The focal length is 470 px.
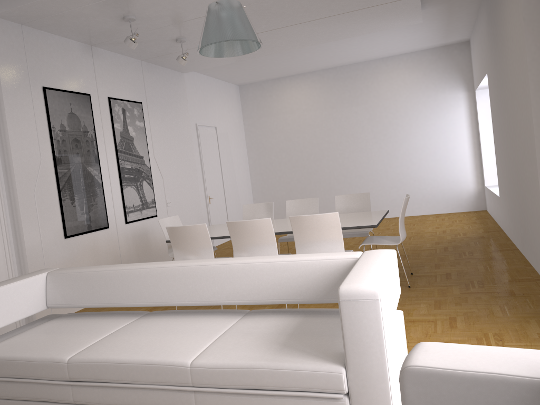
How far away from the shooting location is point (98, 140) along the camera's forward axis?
6.20m

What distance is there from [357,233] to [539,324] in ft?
8.27

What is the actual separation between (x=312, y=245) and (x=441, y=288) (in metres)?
1.40

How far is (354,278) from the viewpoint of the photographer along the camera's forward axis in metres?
2.10

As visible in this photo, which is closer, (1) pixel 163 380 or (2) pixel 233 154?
(1) pixel 163 380

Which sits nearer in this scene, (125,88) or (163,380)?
(163,380)

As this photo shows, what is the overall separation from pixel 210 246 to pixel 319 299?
7.72ft

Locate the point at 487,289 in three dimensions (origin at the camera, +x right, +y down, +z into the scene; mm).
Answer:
(2062, 922, 4443)

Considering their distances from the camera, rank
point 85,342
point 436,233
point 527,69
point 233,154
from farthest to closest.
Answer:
point 233,154, point 436,233, point 527,69, point 85,342

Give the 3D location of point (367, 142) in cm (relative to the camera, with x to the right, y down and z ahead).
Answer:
(218, -112, 1043)

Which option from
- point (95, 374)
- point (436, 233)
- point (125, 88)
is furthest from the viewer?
point (436, 233)

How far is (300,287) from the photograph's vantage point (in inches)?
105

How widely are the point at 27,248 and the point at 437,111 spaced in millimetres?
8190

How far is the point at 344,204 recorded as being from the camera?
6279 mm

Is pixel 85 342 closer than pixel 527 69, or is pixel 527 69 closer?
pixel 85 342

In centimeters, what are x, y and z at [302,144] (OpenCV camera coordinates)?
(76, -112, 1094)

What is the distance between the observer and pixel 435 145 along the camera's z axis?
996cm

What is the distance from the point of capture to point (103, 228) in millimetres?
6105

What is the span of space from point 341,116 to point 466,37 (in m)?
2.97

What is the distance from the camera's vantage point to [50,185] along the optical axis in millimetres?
5352

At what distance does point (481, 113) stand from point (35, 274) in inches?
345

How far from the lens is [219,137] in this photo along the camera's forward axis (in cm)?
1004

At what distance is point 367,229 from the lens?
6.09 m
